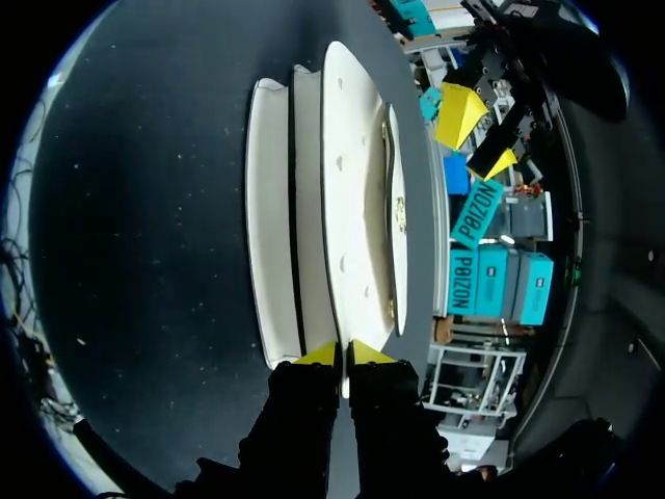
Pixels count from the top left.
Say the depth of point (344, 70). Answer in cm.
approx. 9.5 centimetres
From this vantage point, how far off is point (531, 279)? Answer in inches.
approx. 31.2 inches
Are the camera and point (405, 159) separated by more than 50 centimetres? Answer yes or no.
no
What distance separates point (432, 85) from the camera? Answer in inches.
approx. 85.4 inches
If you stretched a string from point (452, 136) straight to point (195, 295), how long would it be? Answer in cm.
approx. 16.9 centimetres
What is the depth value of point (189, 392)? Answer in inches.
approx. 3.2 inches
